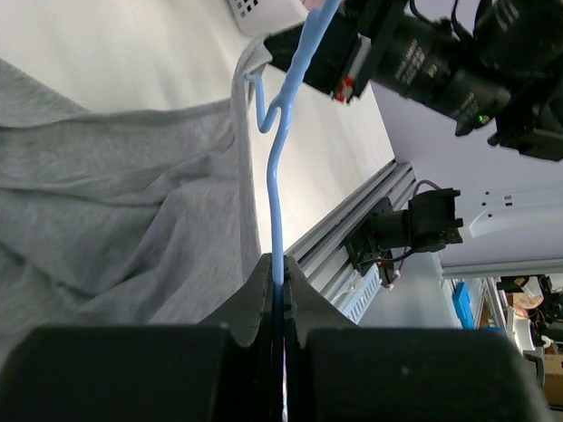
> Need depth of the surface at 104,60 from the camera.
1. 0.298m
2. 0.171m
1
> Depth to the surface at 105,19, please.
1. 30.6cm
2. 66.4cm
1
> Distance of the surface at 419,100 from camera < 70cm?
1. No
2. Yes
2
